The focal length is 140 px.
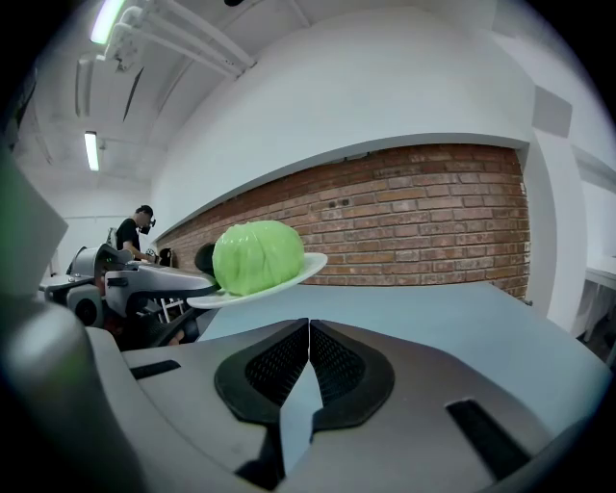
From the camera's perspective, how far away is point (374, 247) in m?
0.663

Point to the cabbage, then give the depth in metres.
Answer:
(256, 255), 0.107 metres

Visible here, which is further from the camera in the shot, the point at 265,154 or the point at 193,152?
the point at 193,152

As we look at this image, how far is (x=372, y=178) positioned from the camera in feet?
2.094

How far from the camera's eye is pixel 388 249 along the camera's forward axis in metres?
0.636

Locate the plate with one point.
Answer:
(313,263)

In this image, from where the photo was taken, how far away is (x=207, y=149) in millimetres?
1031

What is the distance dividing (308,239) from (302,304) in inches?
14.48

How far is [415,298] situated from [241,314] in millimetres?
691

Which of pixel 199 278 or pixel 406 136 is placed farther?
pixel 406 136

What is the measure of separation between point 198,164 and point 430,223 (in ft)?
6.149

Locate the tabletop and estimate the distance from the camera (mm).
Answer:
[433, 319], 325 mm

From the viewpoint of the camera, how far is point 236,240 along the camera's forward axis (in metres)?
0.110

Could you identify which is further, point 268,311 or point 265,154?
point 265,154

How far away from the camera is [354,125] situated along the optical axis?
522 mm

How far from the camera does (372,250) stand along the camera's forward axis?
26.39 inches

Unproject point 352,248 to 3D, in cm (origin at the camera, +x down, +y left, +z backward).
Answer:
(1.1, -21.6, -71.1)

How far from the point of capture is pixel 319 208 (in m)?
0.773

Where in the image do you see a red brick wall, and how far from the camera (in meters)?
(414, 222), 0.575 meters

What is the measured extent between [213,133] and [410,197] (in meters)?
1.642

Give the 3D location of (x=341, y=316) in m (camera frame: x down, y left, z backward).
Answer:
(0.238, -0.108, -0.462)
